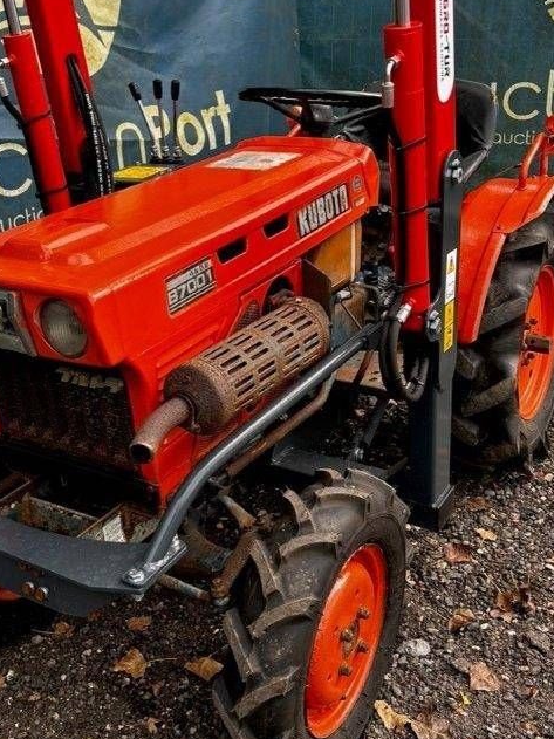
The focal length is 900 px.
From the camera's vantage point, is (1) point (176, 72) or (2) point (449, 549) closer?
(2) point (449, 549)

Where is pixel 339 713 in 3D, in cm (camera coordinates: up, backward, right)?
(-83, -227, 15)

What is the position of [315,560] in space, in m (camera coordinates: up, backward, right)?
(-0.41, -1.98, 0.08)

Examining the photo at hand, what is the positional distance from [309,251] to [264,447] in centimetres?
58

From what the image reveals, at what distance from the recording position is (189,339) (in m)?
2.09

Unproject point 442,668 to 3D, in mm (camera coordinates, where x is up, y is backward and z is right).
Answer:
(-816, -2569, 449)

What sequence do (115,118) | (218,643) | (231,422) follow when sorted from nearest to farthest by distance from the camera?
(231,422) < (218,643) < (115,118)

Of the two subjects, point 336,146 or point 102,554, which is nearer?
point 102,554

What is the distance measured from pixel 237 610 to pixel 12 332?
0.78 m

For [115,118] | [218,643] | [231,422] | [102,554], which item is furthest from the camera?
[115,118]

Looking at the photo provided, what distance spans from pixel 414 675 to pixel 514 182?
1.78 meters

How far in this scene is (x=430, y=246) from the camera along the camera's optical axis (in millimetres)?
2771

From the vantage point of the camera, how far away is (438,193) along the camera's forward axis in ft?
8.44

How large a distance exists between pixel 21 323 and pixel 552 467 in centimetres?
221

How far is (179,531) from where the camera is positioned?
213 cm

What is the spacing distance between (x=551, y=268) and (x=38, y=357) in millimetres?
2163

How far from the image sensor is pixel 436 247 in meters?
2.70

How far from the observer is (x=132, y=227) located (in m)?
2.10

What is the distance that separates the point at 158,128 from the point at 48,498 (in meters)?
3.02

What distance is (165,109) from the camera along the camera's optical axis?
4.88 metres

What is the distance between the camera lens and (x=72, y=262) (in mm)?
1905

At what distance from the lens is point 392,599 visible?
2385mm

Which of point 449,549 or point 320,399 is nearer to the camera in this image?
point 320,399
